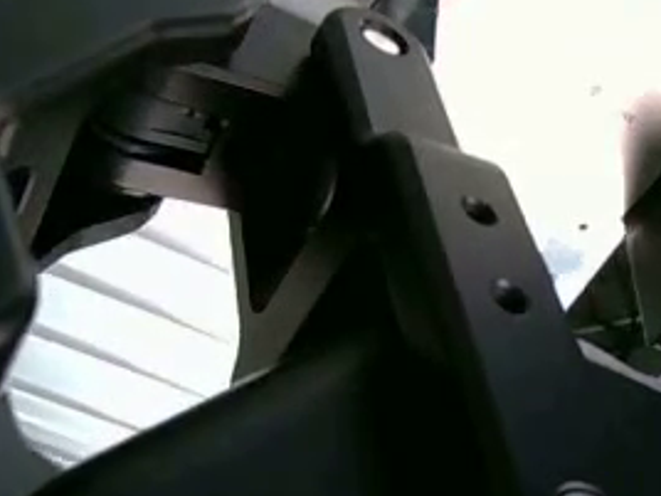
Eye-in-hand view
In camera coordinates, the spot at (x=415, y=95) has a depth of 11cm.
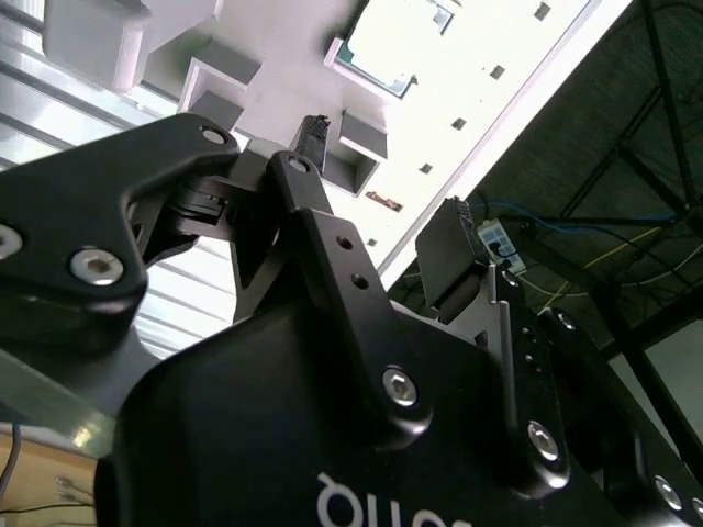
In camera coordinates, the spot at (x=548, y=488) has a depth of 7cm.
